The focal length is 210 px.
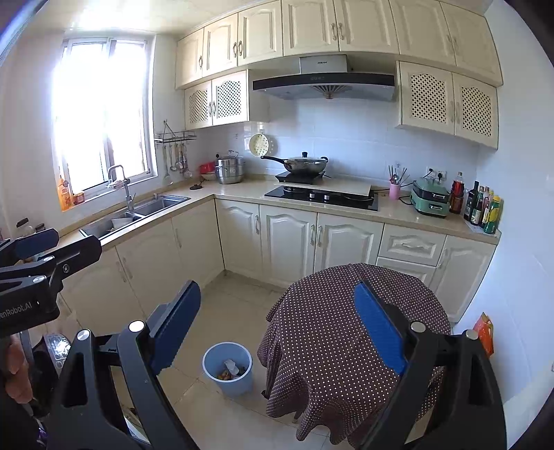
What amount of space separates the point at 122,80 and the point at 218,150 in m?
1.253

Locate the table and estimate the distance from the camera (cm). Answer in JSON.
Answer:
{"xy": [329, 329], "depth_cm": 52.8}

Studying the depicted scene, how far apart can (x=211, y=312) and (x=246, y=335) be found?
34.0 centimetres

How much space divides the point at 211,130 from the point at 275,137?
2.503 ft

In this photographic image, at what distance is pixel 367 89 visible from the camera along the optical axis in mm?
999

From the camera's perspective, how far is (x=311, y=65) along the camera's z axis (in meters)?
1.053

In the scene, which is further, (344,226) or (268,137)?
(268,137)

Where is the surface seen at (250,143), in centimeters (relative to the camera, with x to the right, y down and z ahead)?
(-23.9, -73.6, 183.3)

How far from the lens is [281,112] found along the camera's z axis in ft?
5.357

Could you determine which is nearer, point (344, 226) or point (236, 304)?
point (344, 226)

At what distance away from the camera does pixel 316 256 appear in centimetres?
136.2

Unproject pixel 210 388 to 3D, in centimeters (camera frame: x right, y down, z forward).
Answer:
(-36.6, 90.1, 87.7)

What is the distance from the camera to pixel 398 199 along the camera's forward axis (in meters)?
1.344

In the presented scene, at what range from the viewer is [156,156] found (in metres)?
1.566

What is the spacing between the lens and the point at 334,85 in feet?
3.455

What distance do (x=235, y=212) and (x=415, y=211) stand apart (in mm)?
1227

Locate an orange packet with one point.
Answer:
(484, 332)

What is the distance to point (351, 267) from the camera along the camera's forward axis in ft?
2.564

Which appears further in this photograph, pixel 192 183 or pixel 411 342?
pixel 192 183
